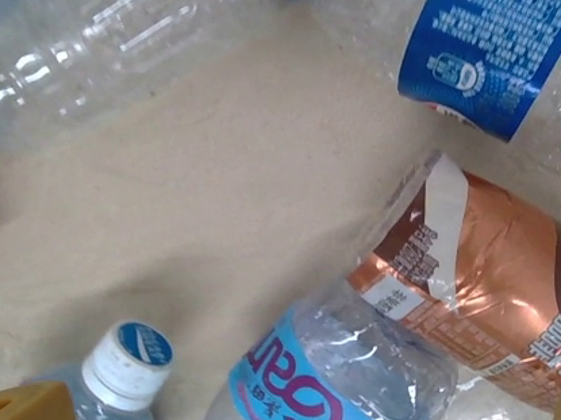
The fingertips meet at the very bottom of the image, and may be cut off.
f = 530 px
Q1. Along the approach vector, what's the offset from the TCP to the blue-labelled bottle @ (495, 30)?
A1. 9.0 centimeters.

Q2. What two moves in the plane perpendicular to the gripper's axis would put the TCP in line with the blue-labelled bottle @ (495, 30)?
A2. 5.1 centimeters right; 5.2 centimeters up.

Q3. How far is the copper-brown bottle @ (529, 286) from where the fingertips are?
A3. 8.5 centimeters.

